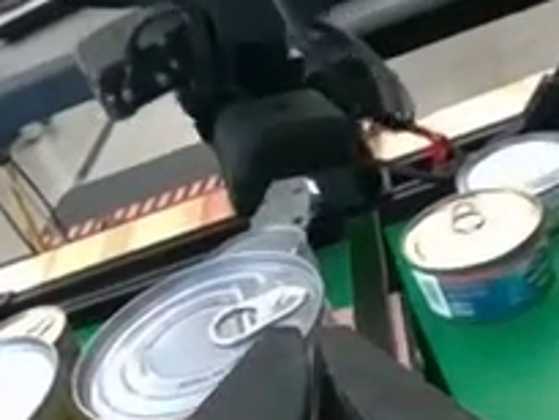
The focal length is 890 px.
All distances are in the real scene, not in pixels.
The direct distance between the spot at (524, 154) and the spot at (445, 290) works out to 13.5 cm.
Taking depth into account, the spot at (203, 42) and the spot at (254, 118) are 5.2 cm apart.
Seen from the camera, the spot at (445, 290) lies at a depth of 52.1 cm.
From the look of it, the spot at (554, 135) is 60.9 cm from the camera.
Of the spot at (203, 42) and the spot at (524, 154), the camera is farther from the spot at (524, 154).
